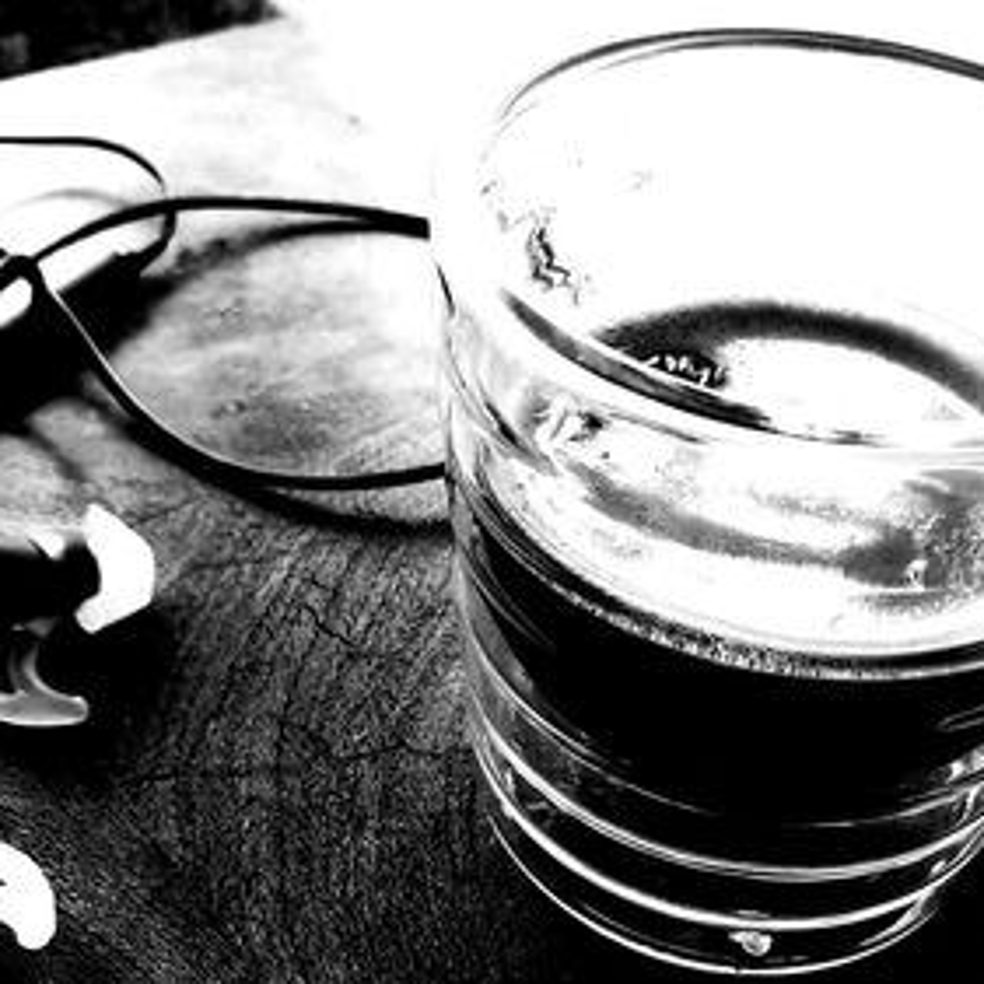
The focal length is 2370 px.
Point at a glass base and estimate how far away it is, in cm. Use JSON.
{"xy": [709, 887], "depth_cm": 25.2}
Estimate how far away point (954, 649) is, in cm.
23.5
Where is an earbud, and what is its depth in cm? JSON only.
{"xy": [29, 607], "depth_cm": 27.7}
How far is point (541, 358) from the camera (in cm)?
22.2
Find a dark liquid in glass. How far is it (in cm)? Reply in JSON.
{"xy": [754, 698], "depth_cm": 23.1}
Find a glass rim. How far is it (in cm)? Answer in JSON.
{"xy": [856, 435], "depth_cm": 21.4}
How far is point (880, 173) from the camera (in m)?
0.290
